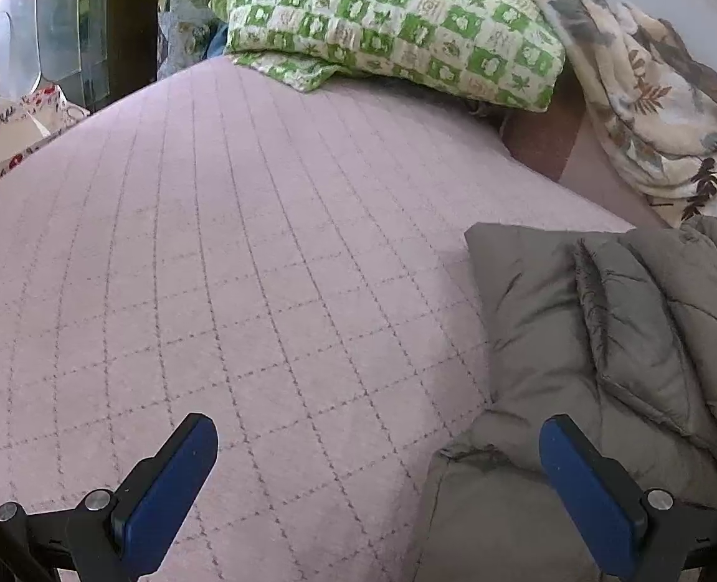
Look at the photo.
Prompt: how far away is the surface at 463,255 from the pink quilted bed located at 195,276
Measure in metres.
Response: It's about 0.208 metres.

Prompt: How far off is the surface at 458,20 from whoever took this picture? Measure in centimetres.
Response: Roughly 37.4 centimetres.

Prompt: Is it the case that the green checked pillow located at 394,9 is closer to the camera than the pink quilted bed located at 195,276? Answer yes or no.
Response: No

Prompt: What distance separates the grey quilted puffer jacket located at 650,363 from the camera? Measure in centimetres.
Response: Depth: 16.2 centimetres.

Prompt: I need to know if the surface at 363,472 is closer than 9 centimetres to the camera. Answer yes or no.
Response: No

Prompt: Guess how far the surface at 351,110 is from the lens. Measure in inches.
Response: It's about 18.0 inches away.

